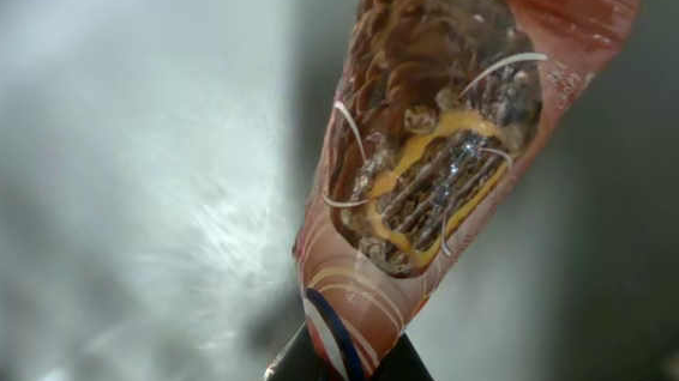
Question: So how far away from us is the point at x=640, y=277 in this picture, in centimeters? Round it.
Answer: About 14 cm

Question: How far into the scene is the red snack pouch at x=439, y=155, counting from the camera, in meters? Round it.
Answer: About 0.06 m

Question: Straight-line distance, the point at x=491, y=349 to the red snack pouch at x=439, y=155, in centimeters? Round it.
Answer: About 11 cm

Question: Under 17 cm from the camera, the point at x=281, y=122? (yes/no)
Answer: Yes

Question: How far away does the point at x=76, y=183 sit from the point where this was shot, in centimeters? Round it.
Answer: About 13 cm

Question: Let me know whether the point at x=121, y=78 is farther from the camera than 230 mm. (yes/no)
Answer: No

